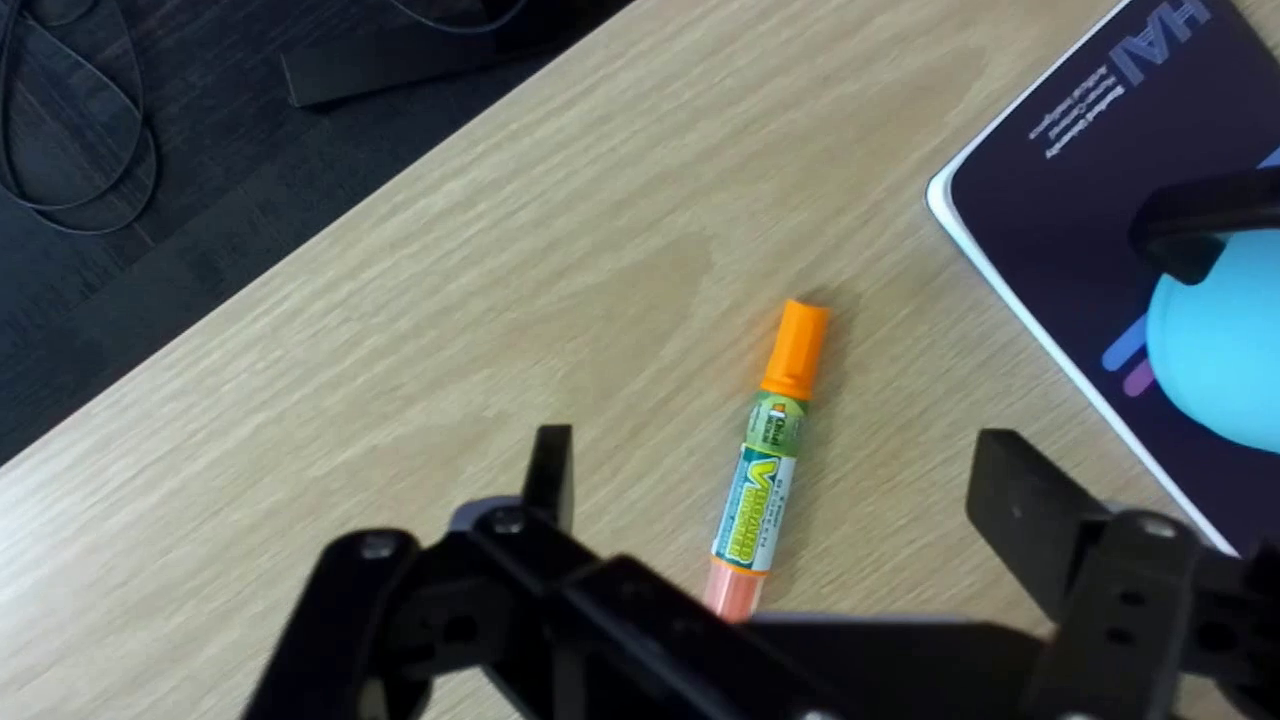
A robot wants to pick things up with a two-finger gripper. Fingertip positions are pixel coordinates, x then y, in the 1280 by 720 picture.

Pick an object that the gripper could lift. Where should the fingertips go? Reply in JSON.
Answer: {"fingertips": [[713, 435], [818, 464]]}

